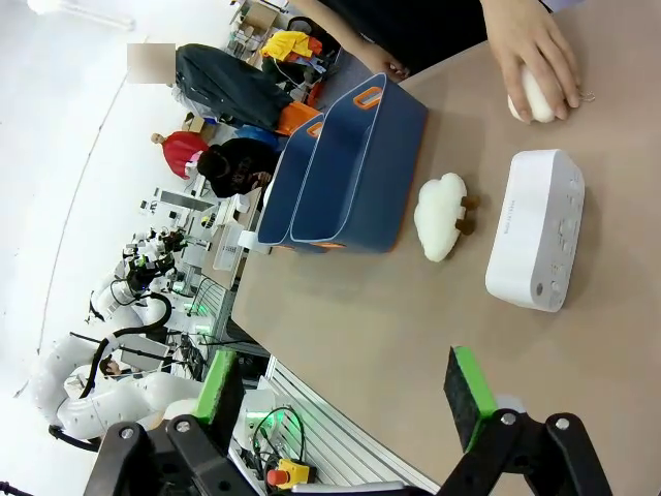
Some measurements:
(1) I'm wondering how far the spot at (169,185) is from the spot at (46,256). Give it in mm.
Solution: Close to 1924 millimeters.
(2) what is distance of the spot at (169,185) to the camera
Give it in mm.
Solution: Looks like 4697 millimeters.
(3) How far apart, point to point, are the spot at (116,470) and the spot at (477,248), in mm?
Solution: Close to 405 millimeters.
